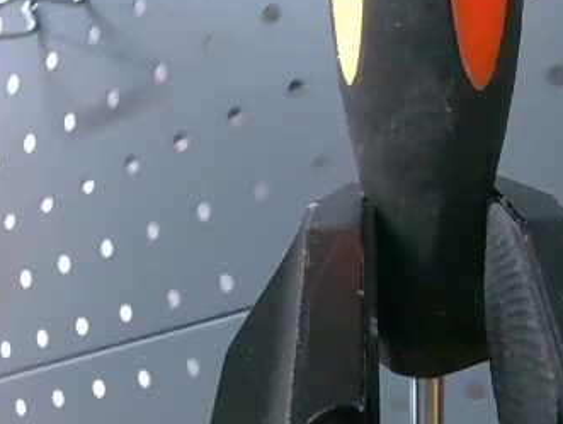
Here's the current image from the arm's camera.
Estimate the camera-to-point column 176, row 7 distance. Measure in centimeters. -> 23.6 centimetres
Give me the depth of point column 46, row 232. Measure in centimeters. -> 29.3 centimetres
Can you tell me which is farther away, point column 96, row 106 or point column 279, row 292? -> point column 96, row 106
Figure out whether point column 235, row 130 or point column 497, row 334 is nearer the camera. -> point column 497, row 334
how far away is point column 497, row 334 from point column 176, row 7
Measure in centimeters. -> 18.9 centimetres
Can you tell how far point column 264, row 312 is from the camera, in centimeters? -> 7.3 centimetres
